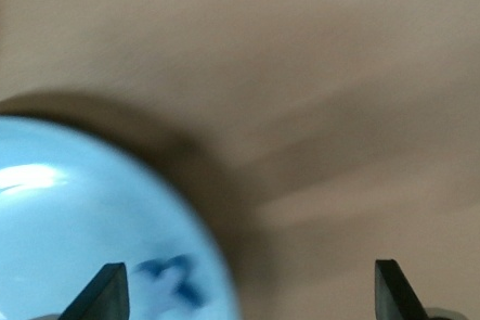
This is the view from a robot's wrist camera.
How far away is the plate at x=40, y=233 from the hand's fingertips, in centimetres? 12.0 cm.
